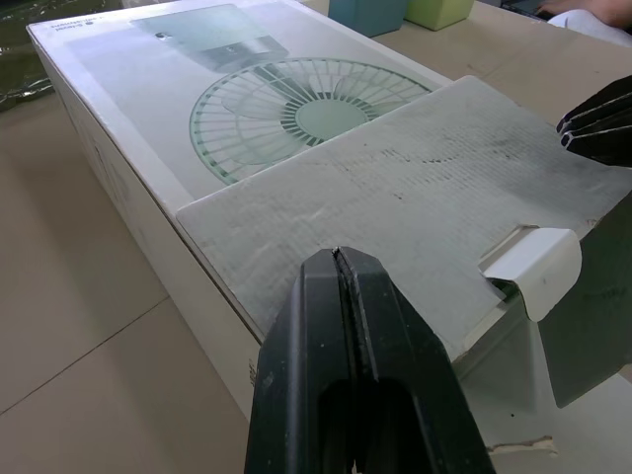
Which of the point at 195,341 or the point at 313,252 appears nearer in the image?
the point at 313,252

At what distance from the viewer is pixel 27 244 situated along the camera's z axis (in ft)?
0.682

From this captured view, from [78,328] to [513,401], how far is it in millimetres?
202

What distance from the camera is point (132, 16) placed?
8.46 inches

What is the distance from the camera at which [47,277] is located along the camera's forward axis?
195 mm

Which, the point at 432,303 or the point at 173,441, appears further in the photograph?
the point at 173,441

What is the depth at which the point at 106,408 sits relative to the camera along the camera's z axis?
6.17 inches

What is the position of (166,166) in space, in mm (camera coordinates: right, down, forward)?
(-52, -25, 136)

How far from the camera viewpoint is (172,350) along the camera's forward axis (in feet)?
0.577

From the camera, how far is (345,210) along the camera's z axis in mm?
124

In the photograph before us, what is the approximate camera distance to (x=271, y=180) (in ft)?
0.426

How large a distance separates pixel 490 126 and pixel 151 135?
13.9 centimetres

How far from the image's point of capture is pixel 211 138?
0.149 metres

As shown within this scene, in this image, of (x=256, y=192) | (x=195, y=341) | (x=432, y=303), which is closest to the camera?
(x=432, y=303)

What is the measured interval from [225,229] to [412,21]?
1.541 feet

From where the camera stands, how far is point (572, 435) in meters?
0.163

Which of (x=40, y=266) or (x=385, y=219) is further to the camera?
(x=40, y=266)

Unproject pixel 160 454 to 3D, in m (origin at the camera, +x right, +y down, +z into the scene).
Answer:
(-0.059, 0.084, 0.147)

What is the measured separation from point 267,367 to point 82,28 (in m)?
0.222

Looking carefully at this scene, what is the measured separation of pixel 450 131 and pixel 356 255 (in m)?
0.087

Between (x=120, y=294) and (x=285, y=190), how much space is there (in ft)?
0.386

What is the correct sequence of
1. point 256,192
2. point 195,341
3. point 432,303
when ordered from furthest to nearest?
point 195,341 > point 256,192 > point 432,303

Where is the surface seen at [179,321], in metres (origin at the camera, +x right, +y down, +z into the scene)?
(-0.065, 0.041, 0.186)
